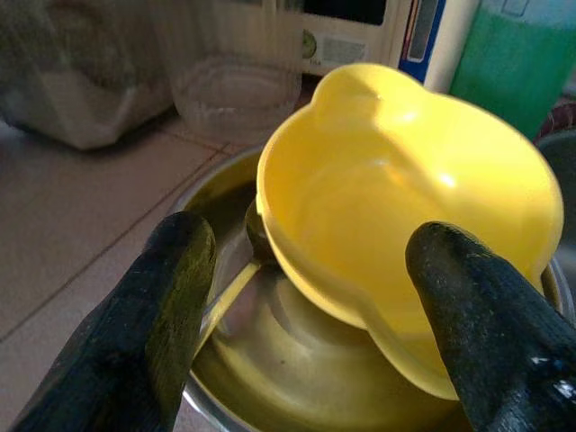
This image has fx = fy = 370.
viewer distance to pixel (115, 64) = 20.9 cm.
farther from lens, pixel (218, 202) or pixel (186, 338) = Pixel (218, 202).
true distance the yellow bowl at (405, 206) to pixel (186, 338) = 13.4 cm.
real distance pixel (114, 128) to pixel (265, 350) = 16.7 cm.
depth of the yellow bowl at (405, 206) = 18.0 cm.
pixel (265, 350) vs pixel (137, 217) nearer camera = Pixel (265, 350).
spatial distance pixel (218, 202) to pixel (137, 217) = 6.2 cm.
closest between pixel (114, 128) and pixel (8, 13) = Pixel (8, 13).
